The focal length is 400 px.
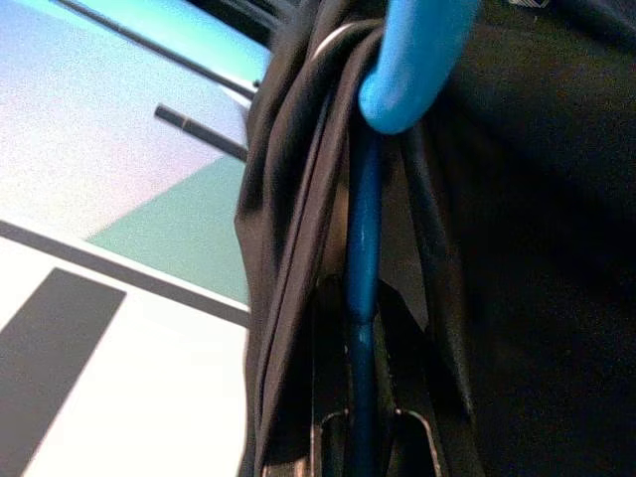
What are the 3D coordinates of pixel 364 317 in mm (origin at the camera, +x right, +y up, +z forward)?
(10, -17, 80)

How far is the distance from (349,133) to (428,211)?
2.3 cm

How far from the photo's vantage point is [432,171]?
0.083 m

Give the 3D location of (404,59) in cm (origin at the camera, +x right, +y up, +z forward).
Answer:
(1.3, 2.5, 5.7)

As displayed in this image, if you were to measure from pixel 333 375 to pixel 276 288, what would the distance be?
2.1 centimetres

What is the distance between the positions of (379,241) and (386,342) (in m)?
0.020

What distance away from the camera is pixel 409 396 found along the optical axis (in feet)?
0.220

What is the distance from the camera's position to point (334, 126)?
75mm

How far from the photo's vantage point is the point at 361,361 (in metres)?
0.080

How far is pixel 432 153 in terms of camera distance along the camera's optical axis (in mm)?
81

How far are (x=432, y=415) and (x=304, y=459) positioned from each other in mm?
21

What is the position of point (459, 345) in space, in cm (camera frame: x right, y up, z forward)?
(2.9, -2.3, 8.1)

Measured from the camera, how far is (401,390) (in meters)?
0.069

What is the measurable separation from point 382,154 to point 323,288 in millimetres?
32

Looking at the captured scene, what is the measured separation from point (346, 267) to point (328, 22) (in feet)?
0.172

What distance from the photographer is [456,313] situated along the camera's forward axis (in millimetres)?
89

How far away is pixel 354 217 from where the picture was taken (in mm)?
79

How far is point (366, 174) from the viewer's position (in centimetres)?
8.0
